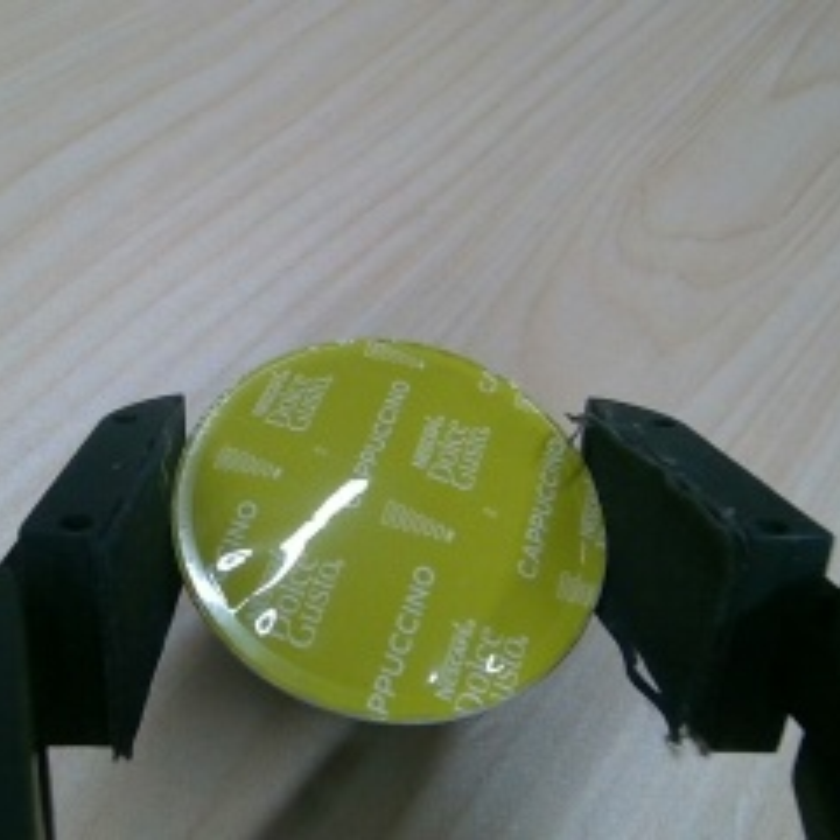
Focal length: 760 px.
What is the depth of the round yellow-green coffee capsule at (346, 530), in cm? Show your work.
Real size ≈ 4.6 cm
Opposite edges: (176, 530), (600, 530)
Apparent size = 600 - 176 = 424 px
Distance from the camera = focal length · real size / apparent size = 760 · 4.6 / 424 = 8.2 cm
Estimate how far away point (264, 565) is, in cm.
7.9
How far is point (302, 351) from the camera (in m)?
0.09
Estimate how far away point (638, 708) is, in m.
0.12
